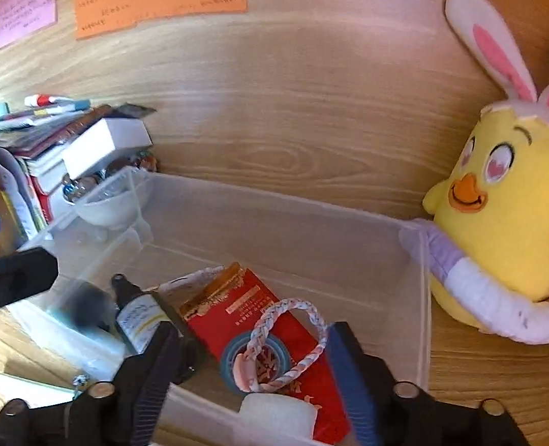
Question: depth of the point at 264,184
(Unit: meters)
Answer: 0.339 m

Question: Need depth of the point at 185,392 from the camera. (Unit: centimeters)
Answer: 10.6 cm

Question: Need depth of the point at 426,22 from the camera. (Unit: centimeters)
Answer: 21.2 cm

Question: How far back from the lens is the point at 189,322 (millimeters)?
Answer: 187 mm

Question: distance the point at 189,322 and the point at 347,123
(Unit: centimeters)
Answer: 22.5 cm

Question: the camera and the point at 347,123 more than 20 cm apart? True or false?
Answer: True

